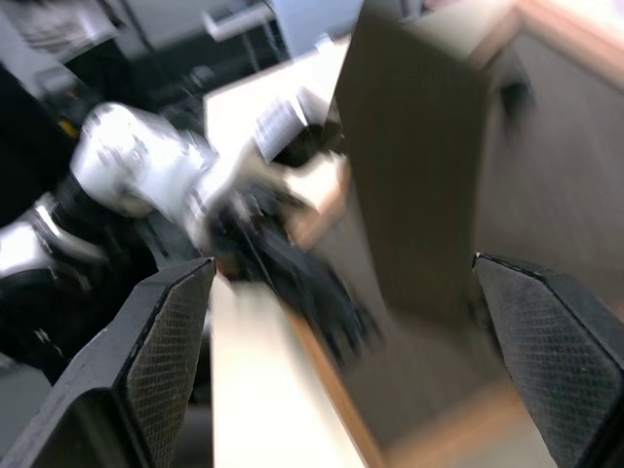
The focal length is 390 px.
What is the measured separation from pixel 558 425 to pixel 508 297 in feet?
0.09

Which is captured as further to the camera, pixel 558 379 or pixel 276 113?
pixel 276 113

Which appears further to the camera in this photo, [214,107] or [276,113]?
[214,107]

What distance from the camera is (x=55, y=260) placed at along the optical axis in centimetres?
29.8

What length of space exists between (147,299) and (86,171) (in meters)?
0.24

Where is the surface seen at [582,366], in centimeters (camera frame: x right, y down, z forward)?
(4.6, 2.2, 6.3)

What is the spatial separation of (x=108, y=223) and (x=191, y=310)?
26.0cm

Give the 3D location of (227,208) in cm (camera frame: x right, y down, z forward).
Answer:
(-4.9, -1.6, 23.8)

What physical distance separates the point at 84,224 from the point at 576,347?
319mm

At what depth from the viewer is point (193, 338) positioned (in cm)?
8.2

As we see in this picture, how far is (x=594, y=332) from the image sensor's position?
62 mm

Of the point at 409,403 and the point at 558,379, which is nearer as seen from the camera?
the point at 558,379

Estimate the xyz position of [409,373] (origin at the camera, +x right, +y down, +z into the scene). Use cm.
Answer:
(6.3, 8.6, 23.4)

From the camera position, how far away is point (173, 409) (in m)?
0.07

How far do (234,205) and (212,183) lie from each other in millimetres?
19

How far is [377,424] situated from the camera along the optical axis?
0.23 meters

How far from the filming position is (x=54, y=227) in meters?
0.29

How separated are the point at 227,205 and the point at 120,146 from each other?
8.9 centimetres

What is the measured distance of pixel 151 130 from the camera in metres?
0.26

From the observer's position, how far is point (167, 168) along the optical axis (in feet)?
0.82

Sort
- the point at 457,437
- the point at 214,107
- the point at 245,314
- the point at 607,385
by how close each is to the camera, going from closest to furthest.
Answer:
the point at 607,385, the point at 457,437, the point at 245,314, the point at 214,107

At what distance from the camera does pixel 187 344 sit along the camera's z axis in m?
0.08

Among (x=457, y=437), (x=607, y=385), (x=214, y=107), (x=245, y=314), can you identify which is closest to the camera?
(x=607, y=385)
